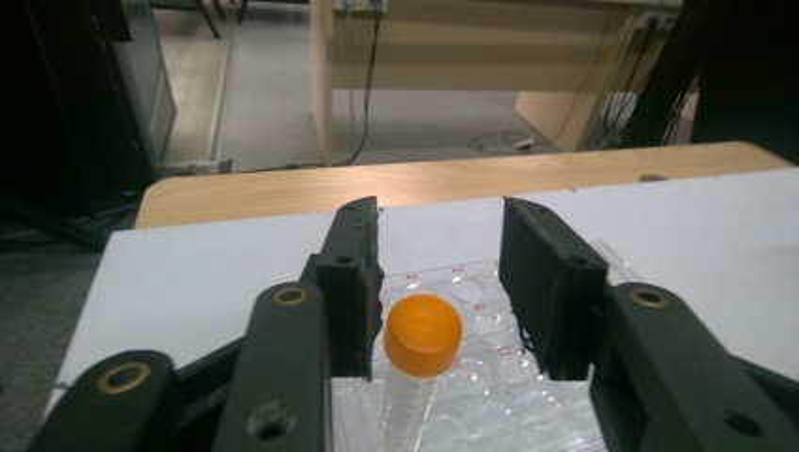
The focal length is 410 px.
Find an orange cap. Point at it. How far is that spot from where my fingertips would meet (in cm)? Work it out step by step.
Where the fingertips would meet: pixel (435, 233), depth ≈ 11.2 cm
Orange cap: pixel (423, 328), depth ≈ 11.0 cm
Ahead = object depth - fingertip depth = 11.0 - 11.2 = -0.2 cm
Right of the fingertips ≈ -0.3 cm
Down from the fingertips ≈ 2.6 cm
Straight-line distance = sqrt(ahead^2 + right^2 + down^2) = sqrt((-0.2)^2 + (-0.3)^2 + 2.6^2) = 2.6 cm
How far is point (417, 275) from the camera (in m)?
0.197
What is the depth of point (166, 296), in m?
0.258
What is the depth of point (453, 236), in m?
0.333
